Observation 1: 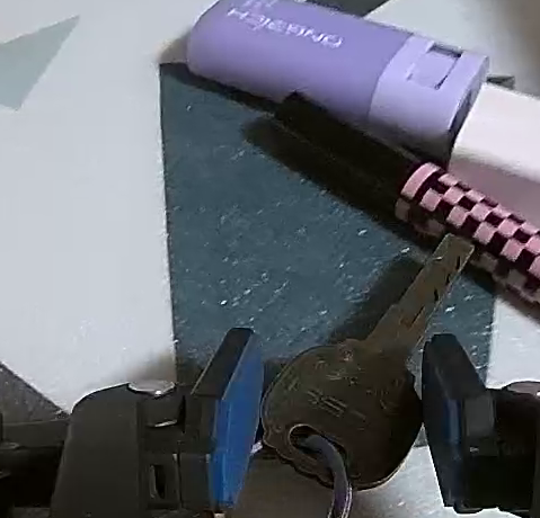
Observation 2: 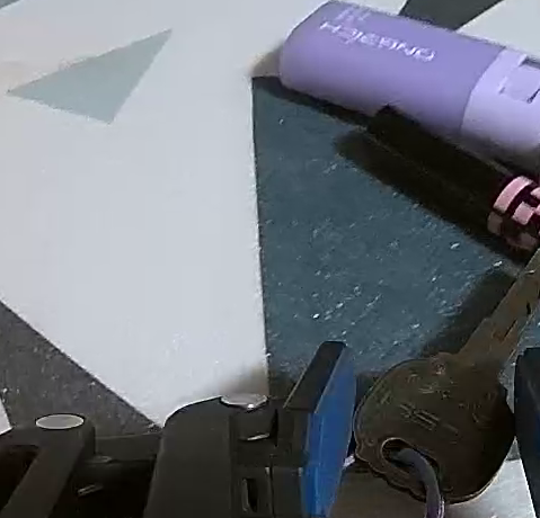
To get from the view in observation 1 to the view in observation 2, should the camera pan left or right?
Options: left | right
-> left
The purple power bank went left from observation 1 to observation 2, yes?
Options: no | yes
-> no
